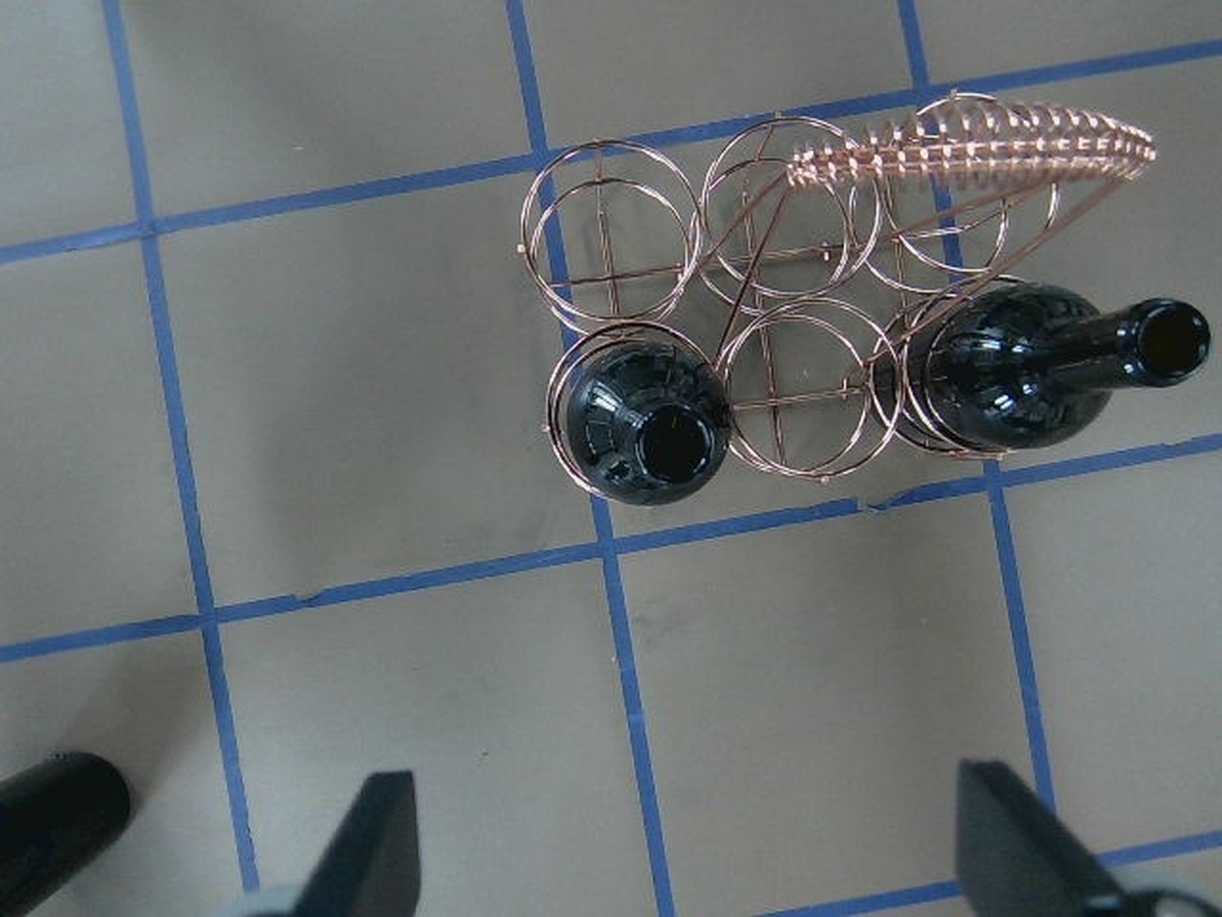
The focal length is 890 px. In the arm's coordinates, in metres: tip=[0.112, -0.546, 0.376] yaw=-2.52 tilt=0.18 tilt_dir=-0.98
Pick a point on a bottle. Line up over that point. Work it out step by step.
Bottle: at (646, 419)
Spot straight below the gripper: (636, 598)
Error right in the picture ≈ 0.000 m
Error up in the picture ≈ 0.079 m
Picture right, in the arm's axes = (cos(yaw), sin(yaw)) = (cos(-2.52), sin(-2.52)) = (-0.813, -0.582)
Picture up, in the arm's axes = (-sin(yaw), cos(yaw)) = (0.582, -0.813)
Move = error right * picture right + error up * picture up = 0.000 * (-0.813, -0.582) + 0.079 * (0.582, -0.813) = (0.046, -0.064) m
New position = tip + move = (0.112, -0.546) + (0.046, -0.064) = (0.158, -0.610) m
Distance to move = sqrt(0.046^2 + (-0.064)^2) = 0.079 m
Lined up before the move (within 0.02 m)? 0.079 >= 0.02, so no
